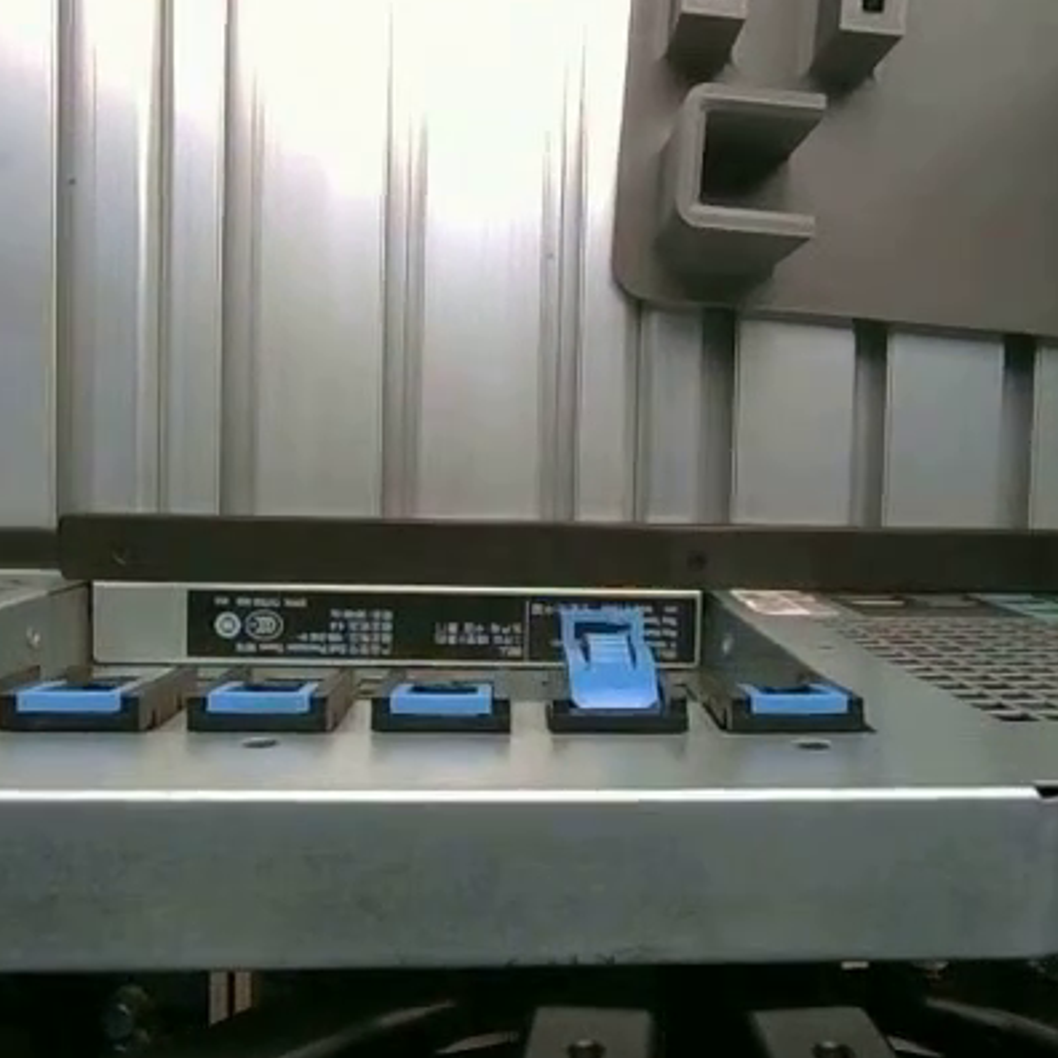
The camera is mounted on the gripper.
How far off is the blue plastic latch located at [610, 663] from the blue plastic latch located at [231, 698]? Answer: 4.5cm.
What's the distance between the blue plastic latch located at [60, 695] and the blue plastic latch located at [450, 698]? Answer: 4.3cm.
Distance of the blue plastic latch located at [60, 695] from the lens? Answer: 11.5cm.
